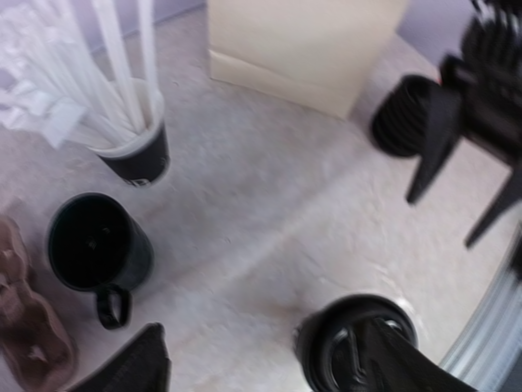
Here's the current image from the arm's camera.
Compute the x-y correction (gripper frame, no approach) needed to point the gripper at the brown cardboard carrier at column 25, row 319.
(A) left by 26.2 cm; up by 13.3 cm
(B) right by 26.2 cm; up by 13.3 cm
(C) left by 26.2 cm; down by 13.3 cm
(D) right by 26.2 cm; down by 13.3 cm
C
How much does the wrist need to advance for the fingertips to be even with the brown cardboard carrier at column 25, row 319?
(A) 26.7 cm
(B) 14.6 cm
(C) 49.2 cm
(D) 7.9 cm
D
